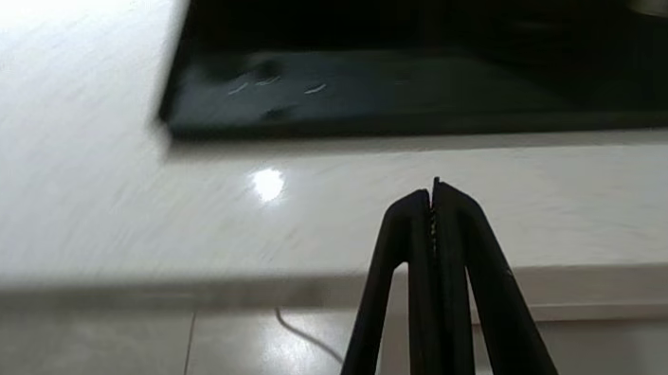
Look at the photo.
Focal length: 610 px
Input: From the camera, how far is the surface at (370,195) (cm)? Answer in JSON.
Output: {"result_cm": 33.6}
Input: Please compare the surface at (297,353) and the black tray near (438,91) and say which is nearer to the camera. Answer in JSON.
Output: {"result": "black tray near (438,91)"}
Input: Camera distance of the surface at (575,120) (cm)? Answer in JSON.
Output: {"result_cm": 35.5}
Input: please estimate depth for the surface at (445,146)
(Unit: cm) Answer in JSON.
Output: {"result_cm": 36.0}
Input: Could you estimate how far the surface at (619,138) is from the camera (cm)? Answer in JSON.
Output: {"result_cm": 36.0}
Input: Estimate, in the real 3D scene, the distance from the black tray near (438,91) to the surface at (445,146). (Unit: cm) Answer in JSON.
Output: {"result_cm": 4.7}
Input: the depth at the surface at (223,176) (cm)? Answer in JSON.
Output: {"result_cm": 35.1}
